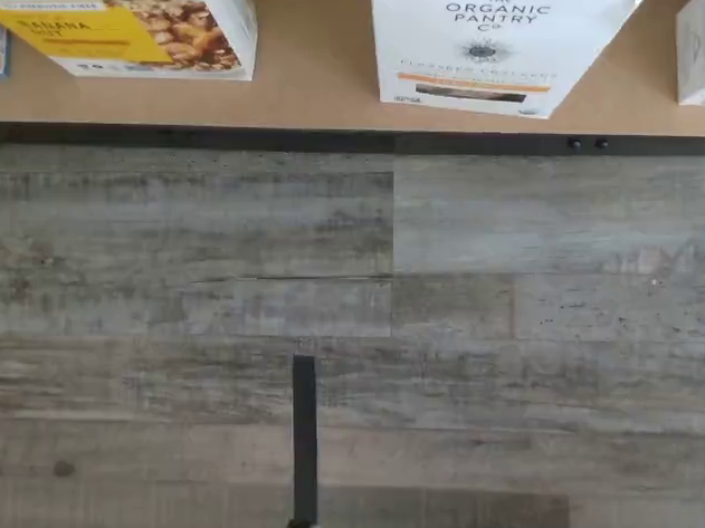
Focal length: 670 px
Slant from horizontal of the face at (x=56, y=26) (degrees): 88°
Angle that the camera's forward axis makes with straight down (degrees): 4°
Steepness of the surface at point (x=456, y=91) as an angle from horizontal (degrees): 89°
